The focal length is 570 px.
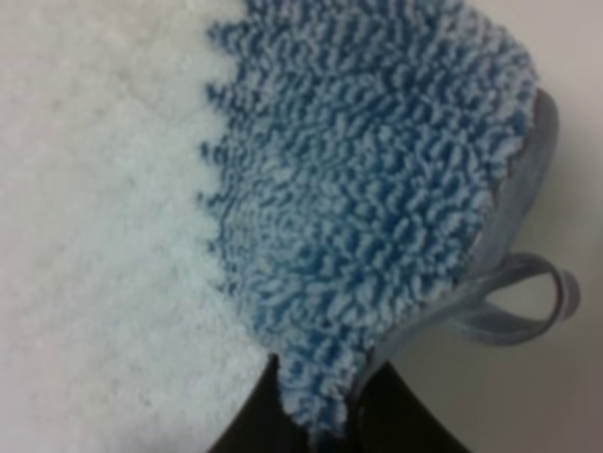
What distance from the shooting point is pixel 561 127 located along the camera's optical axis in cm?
16.9

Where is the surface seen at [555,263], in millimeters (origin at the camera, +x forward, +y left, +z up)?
(179, -78, -11)

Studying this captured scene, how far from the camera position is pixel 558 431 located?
19.6 cm

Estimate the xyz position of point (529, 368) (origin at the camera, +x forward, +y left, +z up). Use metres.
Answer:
(0.188, -0.074, -0.046)

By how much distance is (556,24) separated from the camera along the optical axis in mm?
162

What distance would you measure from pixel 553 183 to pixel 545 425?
0.271 feet

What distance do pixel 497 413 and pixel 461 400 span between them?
0.045 ft

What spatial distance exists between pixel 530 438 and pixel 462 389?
3.2cm

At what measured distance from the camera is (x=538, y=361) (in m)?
0.188

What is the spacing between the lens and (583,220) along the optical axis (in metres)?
0.177

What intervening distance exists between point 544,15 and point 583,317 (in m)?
0.094

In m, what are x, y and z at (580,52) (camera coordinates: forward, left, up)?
(0.165, -0.079, 0.050)

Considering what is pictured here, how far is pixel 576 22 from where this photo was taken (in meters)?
0.162

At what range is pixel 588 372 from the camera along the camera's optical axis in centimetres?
19.1

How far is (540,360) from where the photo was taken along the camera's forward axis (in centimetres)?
18.8

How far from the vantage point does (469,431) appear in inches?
7.60
